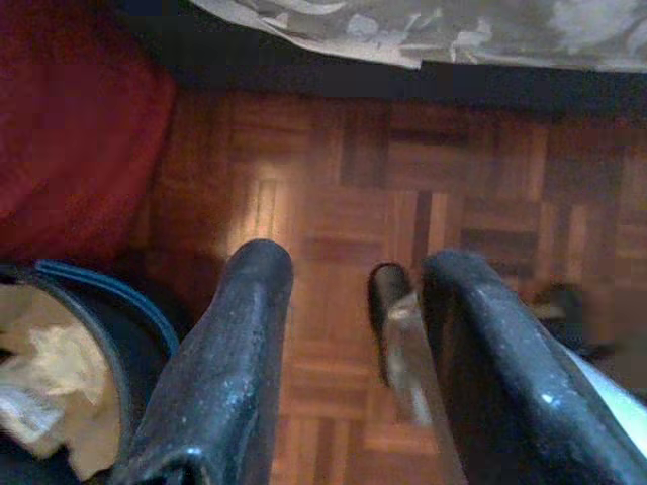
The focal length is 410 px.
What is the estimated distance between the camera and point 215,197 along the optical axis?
0.67m

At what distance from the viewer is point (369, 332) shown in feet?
2.20

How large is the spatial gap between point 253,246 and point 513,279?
2.163 feet

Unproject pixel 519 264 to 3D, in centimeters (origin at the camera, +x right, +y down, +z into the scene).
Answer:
(31.0, 3.3, 66.7)

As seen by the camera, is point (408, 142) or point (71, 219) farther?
point (408, 142)

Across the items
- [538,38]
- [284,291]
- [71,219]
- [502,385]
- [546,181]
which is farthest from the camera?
[546,181]

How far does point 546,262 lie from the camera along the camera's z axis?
0.67 metres

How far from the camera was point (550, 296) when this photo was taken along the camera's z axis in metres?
0.66

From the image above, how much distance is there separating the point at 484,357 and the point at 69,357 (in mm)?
554

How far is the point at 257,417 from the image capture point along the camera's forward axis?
56 millimetres

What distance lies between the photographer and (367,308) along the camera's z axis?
0.66 meters

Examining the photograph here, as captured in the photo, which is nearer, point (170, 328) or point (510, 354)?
point (510, 354)

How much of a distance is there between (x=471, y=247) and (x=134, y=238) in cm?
56.2

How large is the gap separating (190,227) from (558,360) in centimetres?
67.7

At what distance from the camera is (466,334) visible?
7.3 centimetres

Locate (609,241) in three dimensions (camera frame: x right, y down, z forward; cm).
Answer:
(45.6, -0.4, 66.2)

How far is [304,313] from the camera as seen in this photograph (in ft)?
2.21

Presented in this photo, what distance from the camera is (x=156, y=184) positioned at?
0.67 metres

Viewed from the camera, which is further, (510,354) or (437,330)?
(437,330)

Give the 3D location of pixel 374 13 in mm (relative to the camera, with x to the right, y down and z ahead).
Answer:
(45, -232, 406)

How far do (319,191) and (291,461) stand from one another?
18.27 inches

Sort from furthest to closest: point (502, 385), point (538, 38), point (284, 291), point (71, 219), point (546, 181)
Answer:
point (546, 181) → point (71, 219) → point (538, 38) → point (284, 291) → point (502, 385)

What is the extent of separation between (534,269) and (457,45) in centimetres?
38.9
